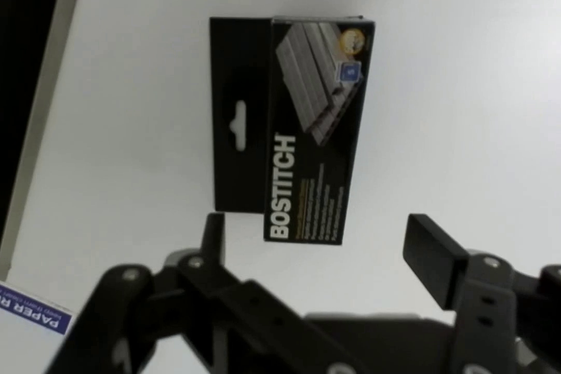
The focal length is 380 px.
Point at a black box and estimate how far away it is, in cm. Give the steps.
Location: (320, 45)
Opposite edges: (268, 127), (358, 131)
Apparent size = √((358 − 268)² + (131 − 127)²) = 90 px
Actual size ≈ 4.0 cm
Depth = focal length × actual size ÷ apparent size = 380 × 4.0 ÷ 90 = 16.9 cm
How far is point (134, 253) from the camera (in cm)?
25.9
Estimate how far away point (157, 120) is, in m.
0.21
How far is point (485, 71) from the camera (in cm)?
18.1
